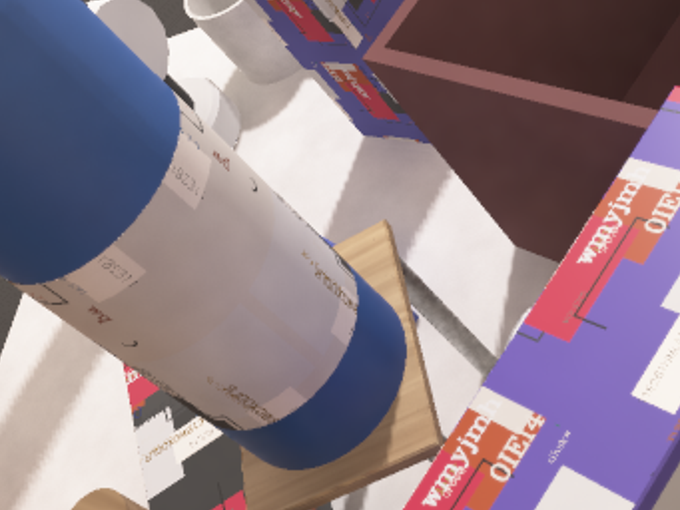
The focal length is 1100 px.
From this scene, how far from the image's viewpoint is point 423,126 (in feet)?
1.807

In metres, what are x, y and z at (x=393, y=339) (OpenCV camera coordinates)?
(0.022, 0.035, 0.460)

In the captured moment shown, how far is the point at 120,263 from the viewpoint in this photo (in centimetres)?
35.6

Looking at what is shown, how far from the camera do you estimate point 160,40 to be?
2.543 ft

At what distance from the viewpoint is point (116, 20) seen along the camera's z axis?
743 millimetres

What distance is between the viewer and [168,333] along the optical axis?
0.383 meters

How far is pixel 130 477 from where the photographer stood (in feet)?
2.305

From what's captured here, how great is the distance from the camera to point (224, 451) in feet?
1.854

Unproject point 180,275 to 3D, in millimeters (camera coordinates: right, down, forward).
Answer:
(-54, 7, 369)

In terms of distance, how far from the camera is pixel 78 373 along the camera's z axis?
0.786 metres

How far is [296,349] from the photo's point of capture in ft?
1.353
